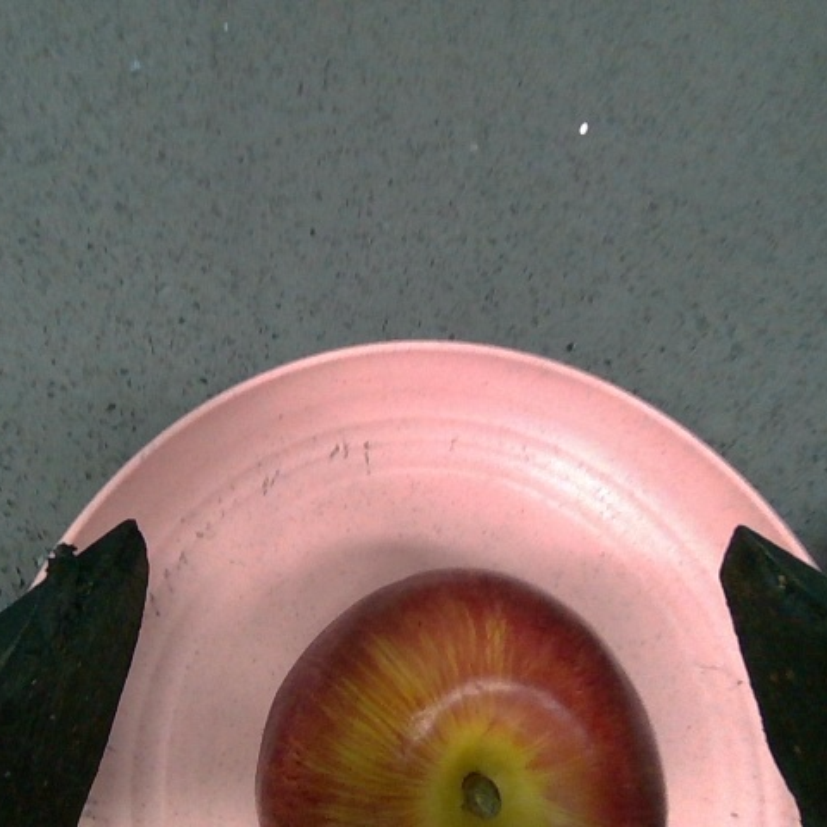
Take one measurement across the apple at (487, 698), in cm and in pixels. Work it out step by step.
Physical size ≈ 6.4 cm
Edges: (286, 698), (634, 698)
Size in the image = 634 - 286 = 348 px
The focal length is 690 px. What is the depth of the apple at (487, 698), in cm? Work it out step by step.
Depth = focal length × physical size / size in the image = 690 × 6.4 / 348 = 12.7 cm
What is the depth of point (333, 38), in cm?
29.7
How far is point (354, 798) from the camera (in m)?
0.111
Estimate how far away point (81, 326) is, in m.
0.223
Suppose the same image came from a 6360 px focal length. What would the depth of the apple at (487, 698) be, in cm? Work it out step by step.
Depth = focal length × physical size / size in the image = 6360 × 6.4 / 348 = 117.0 cm
